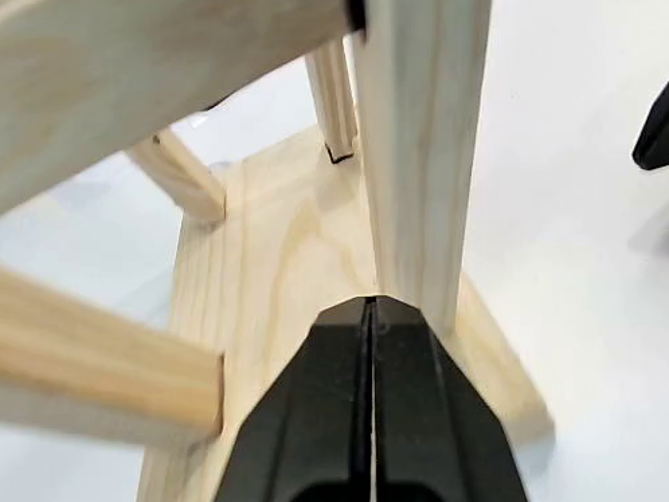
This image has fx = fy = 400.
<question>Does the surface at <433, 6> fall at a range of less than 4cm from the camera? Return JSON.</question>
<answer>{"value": false}</answer>
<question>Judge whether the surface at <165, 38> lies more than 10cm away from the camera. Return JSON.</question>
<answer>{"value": false}</answer>
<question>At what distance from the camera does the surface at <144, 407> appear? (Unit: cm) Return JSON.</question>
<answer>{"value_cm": 13.5}</answer>
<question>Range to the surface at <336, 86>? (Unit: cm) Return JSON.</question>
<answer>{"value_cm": 22.7}</answer>
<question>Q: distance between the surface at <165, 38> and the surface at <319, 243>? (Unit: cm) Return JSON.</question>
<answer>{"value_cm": 13.3}</answer>
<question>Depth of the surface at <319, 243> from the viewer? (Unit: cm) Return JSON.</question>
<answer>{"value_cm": 20.3}</answer>
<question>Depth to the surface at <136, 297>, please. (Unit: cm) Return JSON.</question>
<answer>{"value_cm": 28.4}</answer>
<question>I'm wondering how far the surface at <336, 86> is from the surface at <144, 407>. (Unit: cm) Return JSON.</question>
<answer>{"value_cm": 17.9}</answer>
